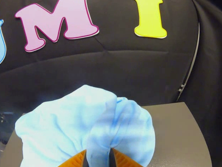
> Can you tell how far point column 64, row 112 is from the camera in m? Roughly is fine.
0.17 m
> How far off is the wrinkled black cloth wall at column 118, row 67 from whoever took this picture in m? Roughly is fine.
0.54 m
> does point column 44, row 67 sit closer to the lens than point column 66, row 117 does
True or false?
False
